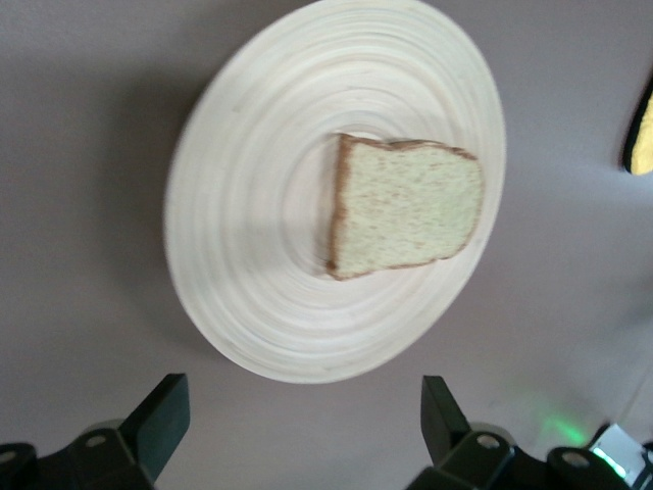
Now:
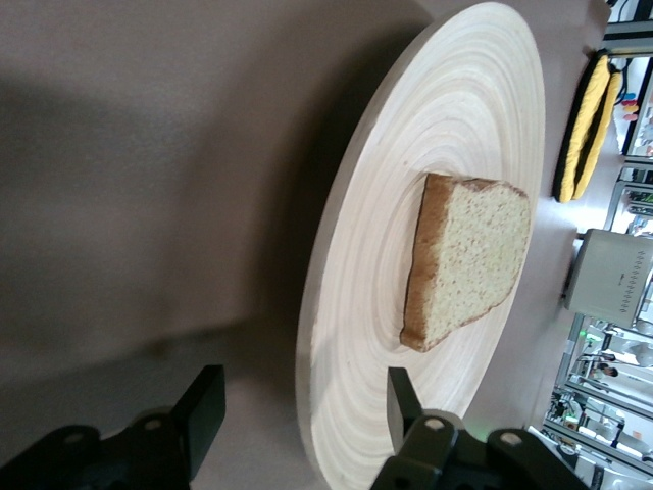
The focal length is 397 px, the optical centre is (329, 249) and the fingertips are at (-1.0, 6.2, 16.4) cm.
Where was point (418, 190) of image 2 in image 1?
[330, 147]
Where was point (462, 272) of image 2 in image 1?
[385, 220]
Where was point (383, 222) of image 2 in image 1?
[281, 169]
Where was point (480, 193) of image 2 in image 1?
[397, 152]
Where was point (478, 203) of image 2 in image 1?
[395, 161]
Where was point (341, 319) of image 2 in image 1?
[231, 233]
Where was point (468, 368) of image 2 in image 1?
[419, 310]
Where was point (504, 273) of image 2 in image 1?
[450, 229]
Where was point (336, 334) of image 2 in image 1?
[224, 242]
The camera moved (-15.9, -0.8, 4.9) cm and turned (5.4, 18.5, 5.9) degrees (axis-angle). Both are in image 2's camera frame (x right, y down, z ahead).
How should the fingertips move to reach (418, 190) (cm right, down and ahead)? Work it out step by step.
Match in image 1: (330, 147)
Lens distortion: small
Without the rotation = (330, 147) rotated by (-5.4, -18.5, -5.9) degrees = (189, 189)
Disparity in x = 189 − 418 = -229 px
Pixels from centre = 189 − 329 = -140 px
Depth = (focal length × move right − pixels from centre × move ahead) ÷ disparity = (397 × (-15.9) − (-140) × 4.9) ÷ (-229) = (-6312.3 − (-686)) ÷ (-229) = -5626.3 ÷ (-229) = 24.6 cm
Right of the camera = (x − centre x) × depth ÷ focal length = (418 − 329) × 24.6 ÷ 397 = 5.5 cm
Down from the camera = (y − centre y) × depth ÷ focal length = (190 − 249) × 24.6 ÷ 397 = -3.7 cm
Offset = (right, down, depth) − fingertips = (5.5, -3.7, 24.6) − (-1.0, 6.2, 16.4) = (6.5, -9.9, 8.2) cm
Between the fingers? no
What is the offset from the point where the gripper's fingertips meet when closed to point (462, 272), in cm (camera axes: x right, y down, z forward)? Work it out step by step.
Match in image 1: (385, 220)
Lens distortion: small
Without the rotation = (385, 220) rotated by (-5.4, -18.5, -5.9) degrees = (254, 259)
Disparity in x = 254 − 462 = -208 px
Pixels from centre = 254 − 329 = -75 px
Depth = (focal length × move right − pixels from centre × move ahead) ÷ disparity = (397 × (-15.9) − (-75) × 4.9) ÷ (-208) = (-6312.3 − (-367.5)) ÷ (-208) = -5944.8 ÷ (-208) = 28.6 cm
Right of the camera = (x − centre x) × depth ÷ focal length = (462 − 329) × 28.6 ÷ 397 = 9.6 cm
Down from the camera = (y − centre y) × depth ÷ focal length = (272 − 249) × 28.6 ÷ 397 = 1.7 cm
Offset = (right, down, depth) − fingertips = (9.6, 1.7, 28.6) − (-1.0, 6.2, 16.4) = (10.6, -4.5, 12.2) cm
Between the fingers? no
